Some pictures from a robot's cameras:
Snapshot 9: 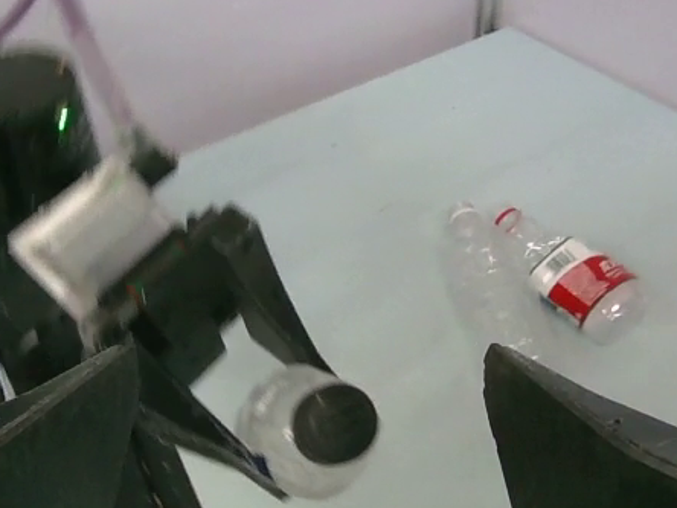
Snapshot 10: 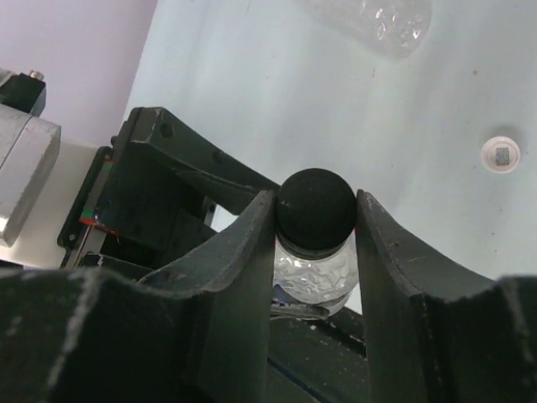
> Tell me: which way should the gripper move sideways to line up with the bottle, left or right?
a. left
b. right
b
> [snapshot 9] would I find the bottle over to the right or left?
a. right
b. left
a
